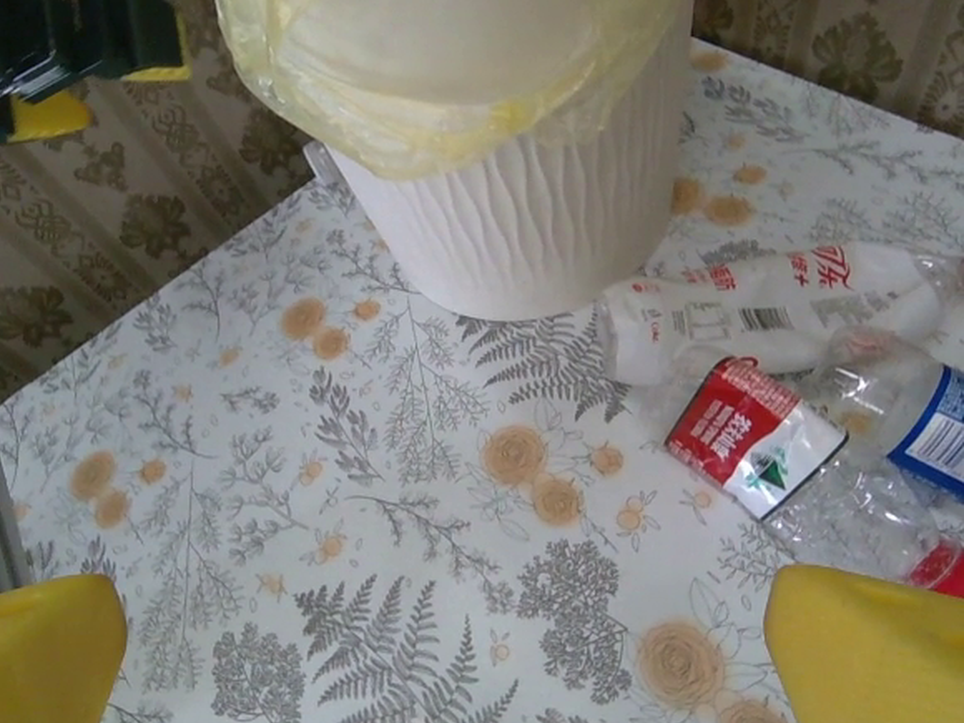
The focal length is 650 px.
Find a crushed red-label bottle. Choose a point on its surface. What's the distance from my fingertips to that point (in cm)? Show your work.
Where the fingertips would meet: at (445, 602), depth ≈ 9.3 cm
Crushed red-label bottle: at (748, 434), depth ≈ 31.3 cm
Forward = object depth - fingertip depth = 31.3 - 9.3 = 22.0 cm
Right of the fingertips ≈ 15.0 cm
Down from the fingertips ≈ 0.3 cm
Total distance = sqrt(forward^2 + right^2 + down^2) = sqrt(22.0^2 + 15.0^2 + 0.3^2) = 26.6 cm
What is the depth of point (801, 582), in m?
0.086
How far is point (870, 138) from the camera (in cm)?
46.7
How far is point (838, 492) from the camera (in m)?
0.335
